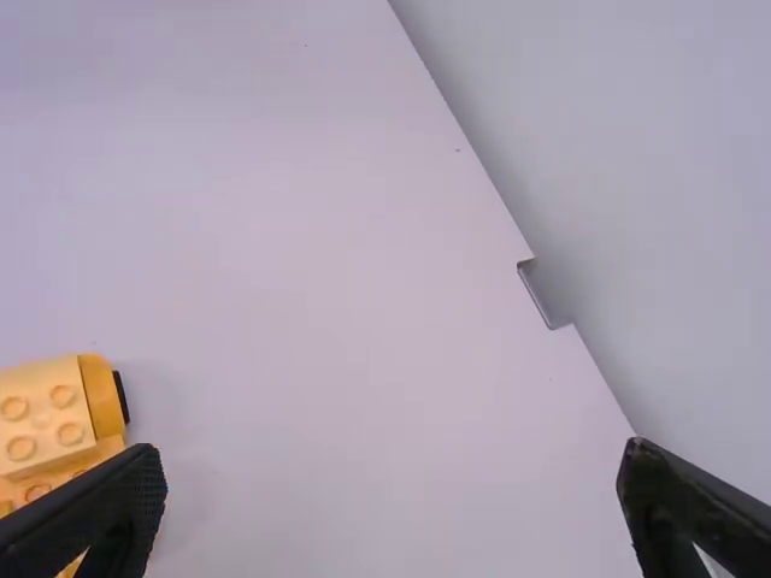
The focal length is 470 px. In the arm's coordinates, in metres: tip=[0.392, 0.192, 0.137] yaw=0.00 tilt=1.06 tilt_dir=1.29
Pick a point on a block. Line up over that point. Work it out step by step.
Block: pixel (46, 426)
Spot straight below the gripper: (237, 532)
Error right in the image ≈ -0.086 m
Error up in the image ≈ 0.032 m
Image right, in the arm's axes = (cos(yaw), sin(yaw)) = (cos(0.00), sin(0.00)) = (1.000, 0.000)
Image up, in the arm's axes = (-sin(yaw), cos(yaw)) = (0.000, 1.000)
Move = error right × image right + error up × image up = -0.086 × (1.000, 0.000) + 0.032 × (0.000, 1.000) = (-0.086, 0.032) m
Target = tip + move = (0.392, 0.192) + (-0.086, 0.032) = (0.306, 0.224) m
Length of the move = √((-0.086)² + 0.032²) = 0.092 m
Lined up before the move (within 0.02 m)? 0.092 ≥ 0.02, so no
